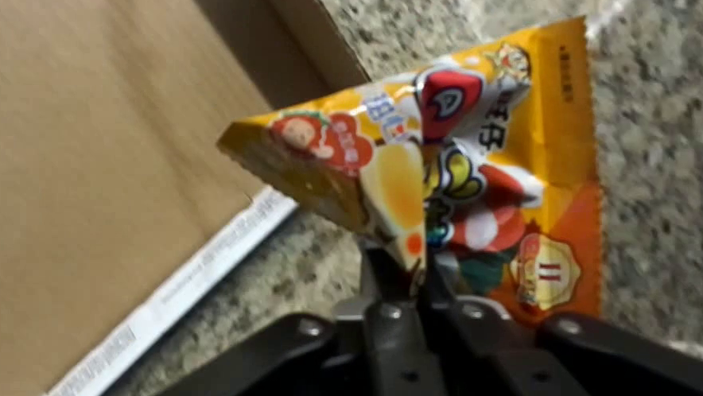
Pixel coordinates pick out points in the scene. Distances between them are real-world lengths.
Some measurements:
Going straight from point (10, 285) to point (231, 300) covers 4.4in.
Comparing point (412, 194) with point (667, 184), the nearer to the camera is point (412, 194).
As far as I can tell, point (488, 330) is 4.9in from the camera.
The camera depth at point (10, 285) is 10.7in.
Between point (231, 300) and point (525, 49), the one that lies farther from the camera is point (231, 300).
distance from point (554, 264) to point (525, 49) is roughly 2.2in
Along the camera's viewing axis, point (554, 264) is 6.2in out.
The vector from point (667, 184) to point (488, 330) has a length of 10.3in.
